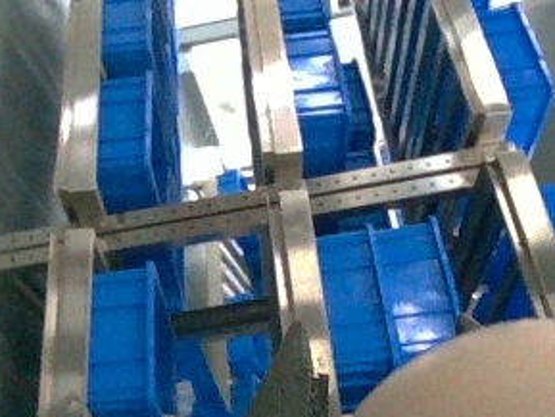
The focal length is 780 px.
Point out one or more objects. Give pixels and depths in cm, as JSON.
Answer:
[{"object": "tray", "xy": [383, 293], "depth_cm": 176.9}]

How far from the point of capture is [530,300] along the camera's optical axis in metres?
1.691

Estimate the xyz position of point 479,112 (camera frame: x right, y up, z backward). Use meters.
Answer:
(0.520, 0.251, -1.962)

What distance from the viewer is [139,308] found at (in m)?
1.892

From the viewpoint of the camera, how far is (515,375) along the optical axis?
85mm

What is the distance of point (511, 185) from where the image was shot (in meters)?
1.832

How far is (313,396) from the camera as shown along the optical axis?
95 mm

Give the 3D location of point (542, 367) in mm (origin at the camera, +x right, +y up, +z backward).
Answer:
(29, -17, -85)

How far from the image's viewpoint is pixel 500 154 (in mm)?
1897

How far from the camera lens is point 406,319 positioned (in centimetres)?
172.9

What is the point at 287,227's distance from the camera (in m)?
1.882
